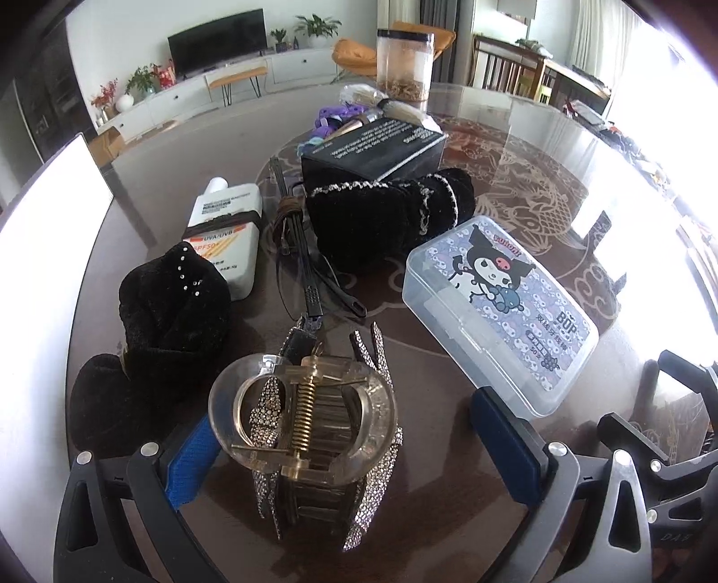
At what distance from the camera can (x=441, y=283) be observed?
10.2 cm

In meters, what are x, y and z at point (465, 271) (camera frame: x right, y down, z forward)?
(0.046, -0.016, 0.105)

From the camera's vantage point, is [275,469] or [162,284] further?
[162,284]

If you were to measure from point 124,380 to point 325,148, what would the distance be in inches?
6.70

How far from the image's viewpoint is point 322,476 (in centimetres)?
6.0

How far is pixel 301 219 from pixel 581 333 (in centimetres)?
14.3

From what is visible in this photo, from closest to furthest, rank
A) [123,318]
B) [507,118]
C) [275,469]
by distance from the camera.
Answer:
[275,469] → [123,318] → [507,118]

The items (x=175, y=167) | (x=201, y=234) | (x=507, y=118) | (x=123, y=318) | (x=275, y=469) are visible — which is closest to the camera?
(x=275, y=469)

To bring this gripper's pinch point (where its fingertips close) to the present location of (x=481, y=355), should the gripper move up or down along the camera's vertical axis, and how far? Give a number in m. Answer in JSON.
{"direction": "up", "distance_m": 0.019}

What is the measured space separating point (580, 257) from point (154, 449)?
270 mm

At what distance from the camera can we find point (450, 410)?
0.358 ft

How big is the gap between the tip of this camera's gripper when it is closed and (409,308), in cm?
4.6

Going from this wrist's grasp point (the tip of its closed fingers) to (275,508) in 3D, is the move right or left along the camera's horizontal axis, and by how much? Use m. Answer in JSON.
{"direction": "left", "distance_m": 0.028}

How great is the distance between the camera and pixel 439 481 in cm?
9.4

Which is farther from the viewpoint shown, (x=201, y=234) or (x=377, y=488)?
(x=201, y=234)

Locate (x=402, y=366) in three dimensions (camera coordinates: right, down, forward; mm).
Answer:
(23, 25, 120)

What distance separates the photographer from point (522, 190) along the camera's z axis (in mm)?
195

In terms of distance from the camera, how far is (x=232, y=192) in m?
0.159

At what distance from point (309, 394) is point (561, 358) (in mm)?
95

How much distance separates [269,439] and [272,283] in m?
0.094

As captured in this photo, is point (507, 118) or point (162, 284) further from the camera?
point (507, 118)

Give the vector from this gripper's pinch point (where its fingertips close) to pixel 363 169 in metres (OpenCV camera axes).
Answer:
(0.007, -0.115, 0.010)

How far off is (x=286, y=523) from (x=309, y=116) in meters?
0.374

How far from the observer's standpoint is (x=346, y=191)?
10.8 cm

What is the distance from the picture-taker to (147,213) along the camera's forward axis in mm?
188

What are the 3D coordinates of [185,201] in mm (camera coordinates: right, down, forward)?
(-141, -93, 190)

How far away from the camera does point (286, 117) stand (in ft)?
0.908
